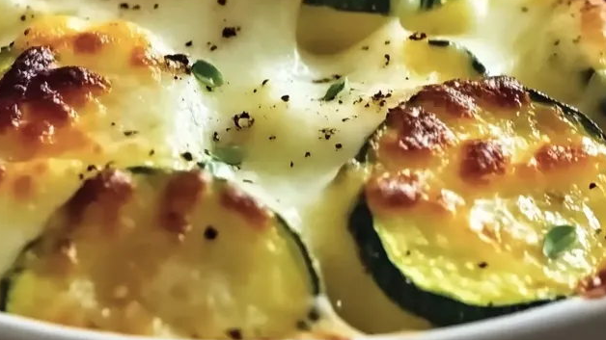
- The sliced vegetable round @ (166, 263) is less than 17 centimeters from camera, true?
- No.
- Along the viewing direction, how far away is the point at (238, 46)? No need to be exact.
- Roughly 40 centimeters.
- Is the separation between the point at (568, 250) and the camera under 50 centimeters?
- Yes.
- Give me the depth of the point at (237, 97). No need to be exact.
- Roughly 39 centimeters.
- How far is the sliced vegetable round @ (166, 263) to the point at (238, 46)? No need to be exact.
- Roughly 6 centimeters.
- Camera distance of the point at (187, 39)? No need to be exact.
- Roughly 40 centimeters.
